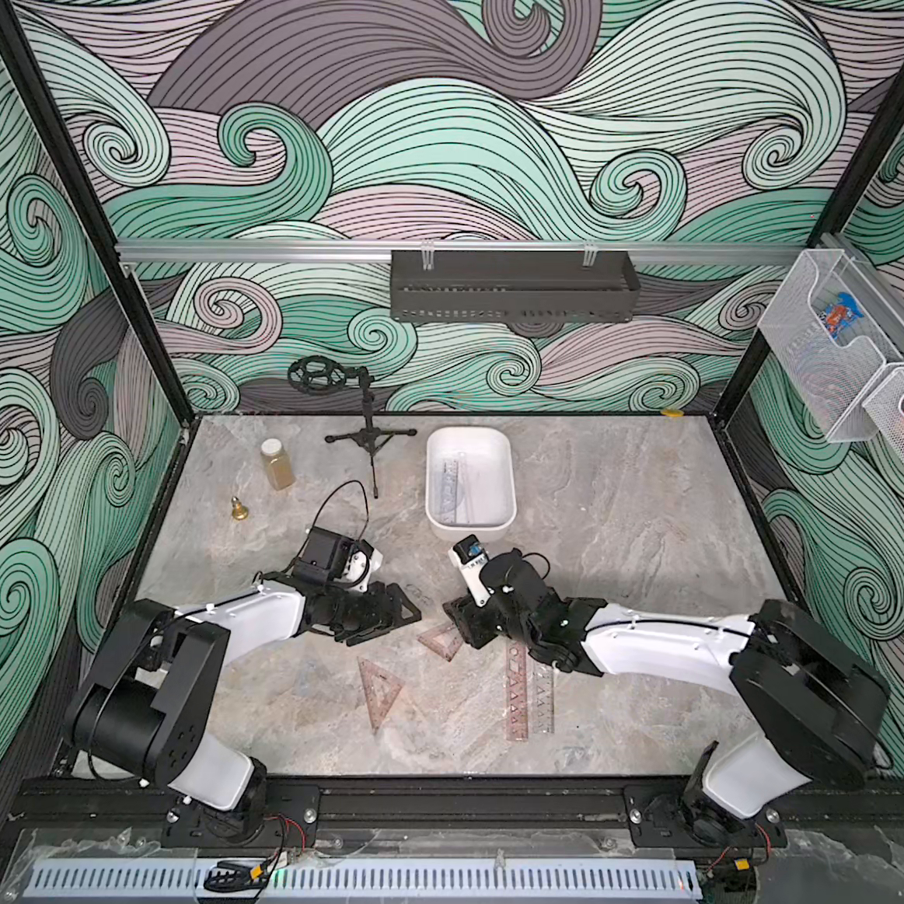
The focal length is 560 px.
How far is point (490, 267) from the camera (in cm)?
97.1
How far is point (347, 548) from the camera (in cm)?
78.5
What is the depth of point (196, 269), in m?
1.018
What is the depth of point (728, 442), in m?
1.257
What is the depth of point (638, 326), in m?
1.096
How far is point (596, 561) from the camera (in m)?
1.008
